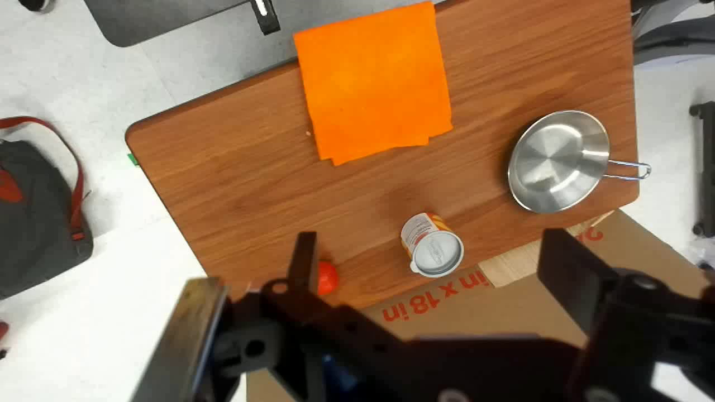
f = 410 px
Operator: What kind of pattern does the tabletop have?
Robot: Brown wood grain
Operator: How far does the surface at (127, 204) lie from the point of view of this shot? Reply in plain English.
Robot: Its depth is about 1.176 metres.
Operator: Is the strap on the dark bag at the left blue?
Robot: No, the bag's strap is red.
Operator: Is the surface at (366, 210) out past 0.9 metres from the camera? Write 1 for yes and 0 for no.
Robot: 0
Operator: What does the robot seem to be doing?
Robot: The gripper seems to be held over a table of objects, perhaps about to pick one up, though the exact task isn't clear.
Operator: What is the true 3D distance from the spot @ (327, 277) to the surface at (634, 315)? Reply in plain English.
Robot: My estimate is 0.446 metres.
